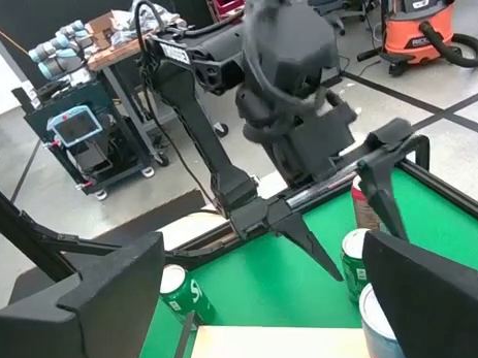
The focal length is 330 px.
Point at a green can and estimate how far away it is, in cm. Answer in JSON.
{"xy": [184, 298], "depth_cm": 54.8}
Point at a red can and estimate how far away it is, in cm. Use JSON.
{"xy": [368, 220], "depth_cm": 58.9}
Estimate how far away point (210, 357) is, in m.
0.408
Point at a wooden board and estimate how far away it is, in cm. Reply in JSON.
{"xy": [246, 349], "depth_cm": 40.2}
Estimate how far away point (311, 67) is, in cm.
26.4
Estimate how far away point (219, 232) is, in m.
0.763
